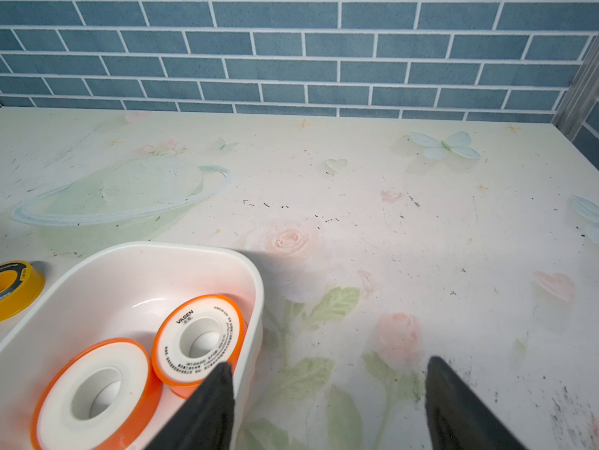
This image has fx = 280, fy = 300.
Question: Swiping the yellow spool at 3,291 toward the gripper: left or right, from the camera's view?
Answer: Right

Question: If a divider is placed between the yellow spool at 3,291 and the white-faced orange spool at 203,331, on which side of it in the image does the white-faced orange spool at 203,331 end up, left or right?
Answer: Right

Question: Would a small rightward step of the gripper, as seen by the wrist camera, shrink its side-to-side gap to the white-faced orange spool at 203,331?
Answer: No

